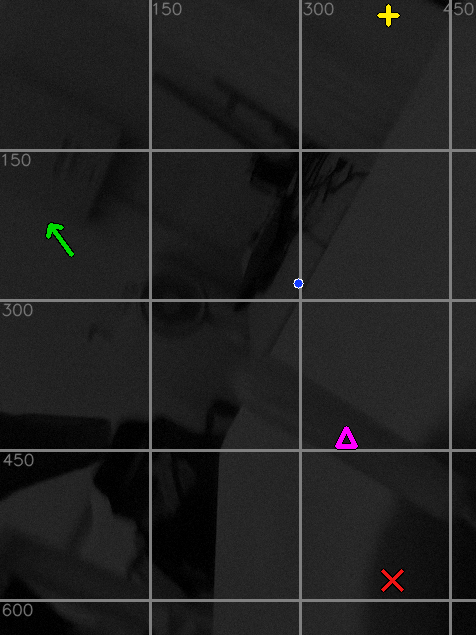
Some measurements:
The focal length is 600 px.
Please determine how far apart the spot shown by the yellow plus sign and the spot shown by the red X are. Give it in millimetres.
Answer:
Estimated: 613 millimetres.
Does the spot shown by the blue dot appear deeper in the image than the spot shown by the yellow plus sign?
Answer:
Yep
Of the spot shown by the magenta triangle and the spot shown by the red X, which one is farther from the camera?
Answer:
The spot shown by the red X is further away.
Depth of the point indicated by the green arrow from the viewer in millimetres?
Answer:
Estimated at 3438 millimetres.
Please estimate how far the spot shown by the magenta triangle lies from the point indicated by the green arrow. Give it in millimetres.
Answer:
It's about 3420 millimetres.
